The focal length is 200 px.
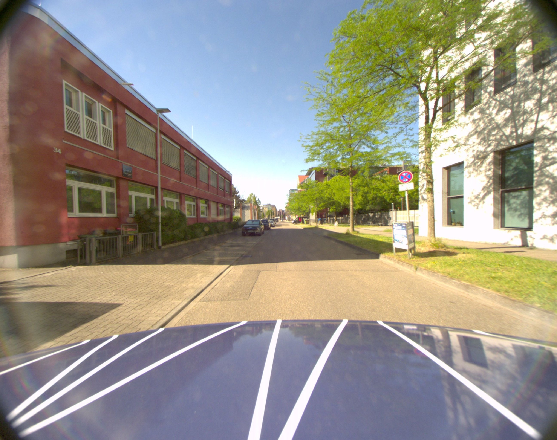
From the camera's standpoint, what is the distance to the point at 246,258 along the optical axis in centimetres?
873

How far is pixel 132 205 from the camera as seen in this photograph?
35.1 feet

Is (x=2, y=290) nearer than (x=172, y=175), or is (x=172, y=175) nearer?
(x=2, y=290)

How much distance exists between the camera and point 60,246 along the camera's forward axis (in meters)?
6.87

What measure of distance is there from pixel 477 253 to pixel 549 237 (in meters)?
2.61

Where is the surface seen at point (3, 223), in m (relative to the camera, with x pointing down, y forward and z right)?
(0.06, 6.04, -8.53)

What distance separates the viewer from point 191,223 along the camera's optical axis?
56.9 feet

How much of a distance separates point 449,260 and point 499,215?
575cm

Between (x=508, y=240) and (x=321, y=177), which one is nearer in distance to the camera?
(x=508, y=240)

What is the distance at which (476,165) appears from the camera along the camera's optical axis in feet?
33.7

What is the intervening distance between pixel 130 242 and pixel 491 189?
55.9ft

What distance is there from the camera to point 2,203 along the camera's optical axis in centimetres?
603

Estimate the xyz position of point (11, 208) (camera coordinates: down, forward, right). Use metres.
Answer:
(-0.42, 6.03, -8.26)

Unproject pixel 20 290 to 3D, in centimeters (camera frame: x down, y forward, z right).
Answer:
(162, 467, -618)

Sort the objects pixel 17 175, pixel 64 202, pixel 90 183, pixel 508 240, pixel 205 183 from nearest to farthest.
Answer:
pixel 17 175 < pixel 64 202 < pixel 508 240 < pixel 90 183 < pixel 205 183

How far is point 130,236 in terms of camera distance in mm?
9204

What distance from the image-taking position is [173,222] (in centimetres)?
1119

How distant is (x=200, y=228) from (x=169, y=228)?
427cm

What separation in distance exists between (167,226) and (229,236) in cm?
891

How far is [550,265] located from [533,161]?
15.8 feet

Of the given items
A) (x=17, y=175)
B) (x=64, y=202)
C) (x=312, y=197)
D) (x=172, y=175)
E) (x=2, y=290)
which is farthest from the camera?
(x=312, y=197)

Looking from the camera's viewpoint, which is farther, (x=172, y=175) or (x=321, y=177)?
(x=321, y=177)

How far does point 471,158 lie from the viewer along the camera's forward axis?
10571 millimetres
